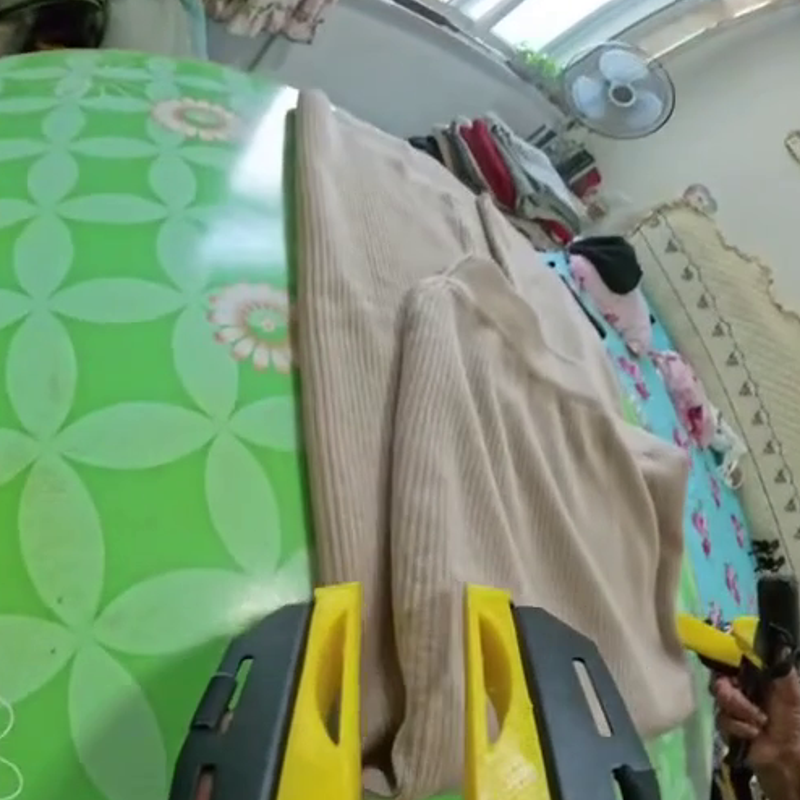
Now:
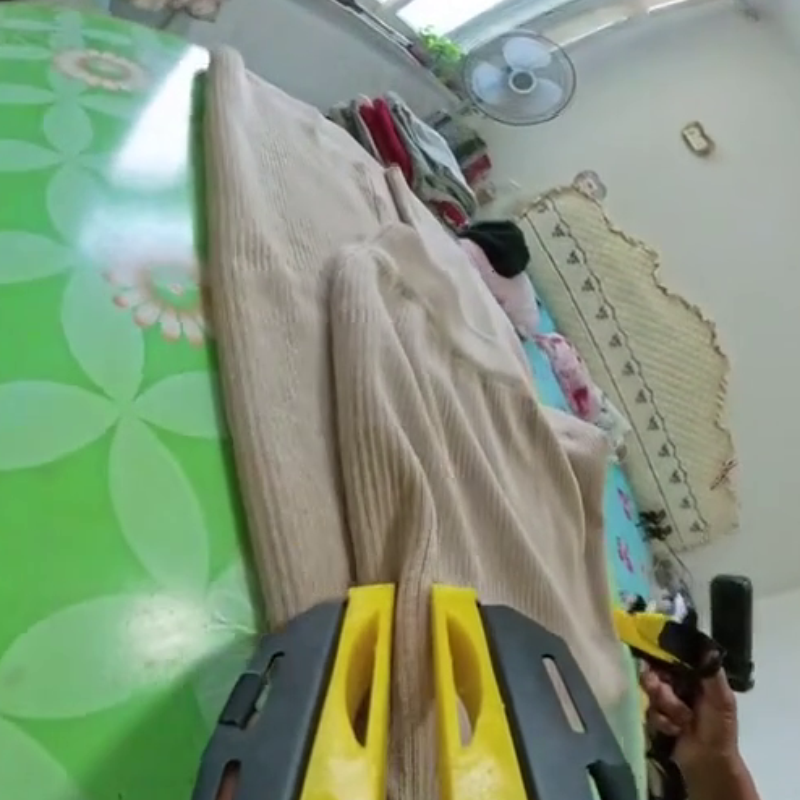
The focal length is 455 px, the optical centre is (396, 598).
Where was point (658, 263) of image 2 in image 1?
[772, 279]
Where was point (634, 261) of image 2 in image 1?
[748, 277]
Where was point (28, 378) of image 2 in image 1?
[144, 399]
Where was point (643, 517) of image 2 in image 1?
[756, 546]
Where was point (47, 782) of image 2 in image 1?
[126, 696]
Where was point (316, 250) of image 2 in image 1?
[397, 283]
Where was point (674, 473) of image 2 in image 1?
[790, 501]
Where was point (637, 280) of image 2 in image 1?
[752, 298]
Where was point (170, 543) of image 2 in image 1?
[250, 533]
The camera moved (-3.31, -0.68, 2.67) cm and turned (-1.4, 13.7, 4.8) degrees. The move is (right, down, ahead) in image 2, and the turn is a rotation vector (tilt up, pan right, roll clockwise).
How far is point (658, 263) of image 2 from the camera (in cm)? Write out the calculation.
In image 1: (772, 279)
Lens distortion: too large to triangulate
Depth ≈ 186.0 cm
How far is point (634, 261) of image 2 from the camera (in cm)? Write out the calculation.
In image 1: (748, 277)
Lens distortion: too large to triangulate
Depth ≈ 190.7 cm
